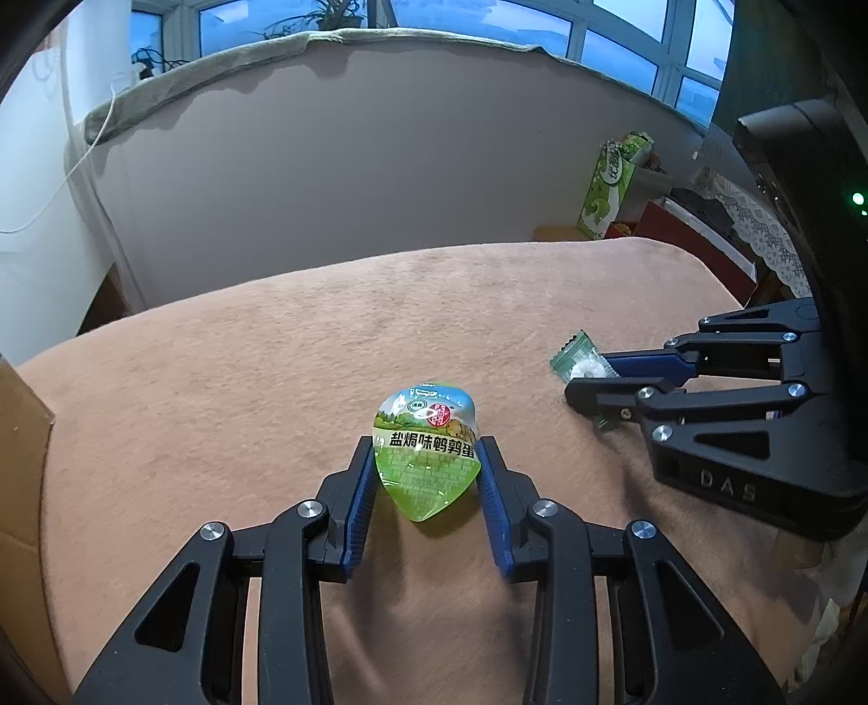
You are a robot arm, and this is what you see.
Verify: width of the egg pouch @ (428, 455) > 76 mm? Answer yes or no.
no
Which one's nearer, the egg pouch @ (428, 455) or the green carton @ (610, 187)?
The egg pouch is closer.
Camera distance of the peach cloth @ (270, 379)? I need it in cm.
Around 14.9 cm.
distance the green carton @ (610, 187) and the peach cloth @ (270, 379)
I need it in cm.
82.3 cm
